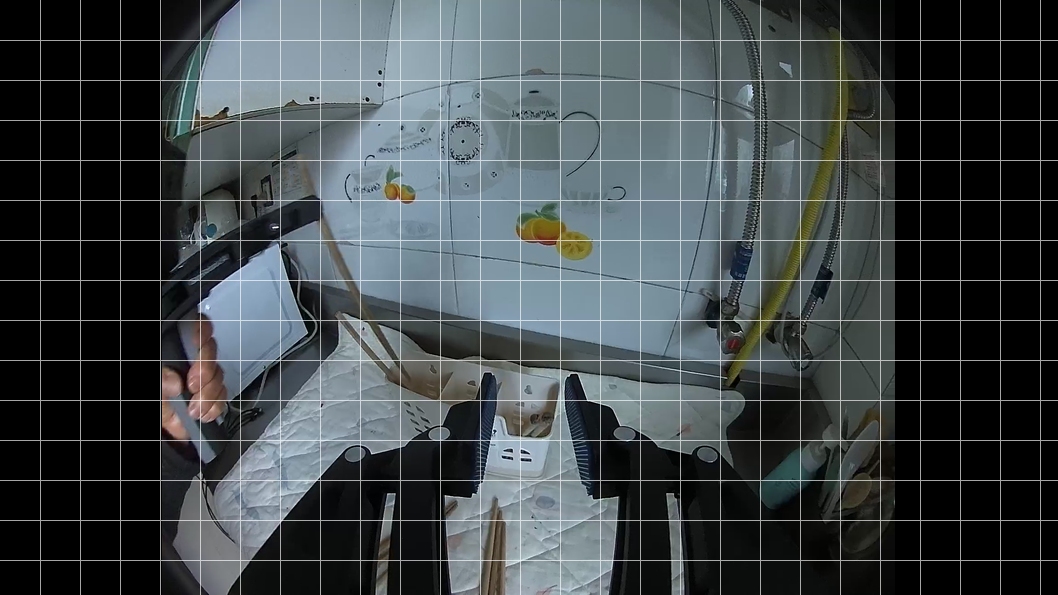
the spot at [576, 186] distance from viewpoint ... 0.308 meters
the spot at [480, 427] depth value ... 0.085 meters
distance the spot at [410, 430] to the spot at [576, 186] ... 0.416 meters
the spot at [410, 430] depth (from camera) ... 0.383 meters
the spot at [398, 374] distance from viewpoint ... 0.300 meters
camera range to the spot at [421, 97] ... 0.289 meters
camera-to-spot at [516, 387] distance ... 0.317 meters
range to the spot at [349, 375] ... 0.466 meters
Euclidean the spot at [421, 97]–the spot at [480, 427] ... 0.416 meters
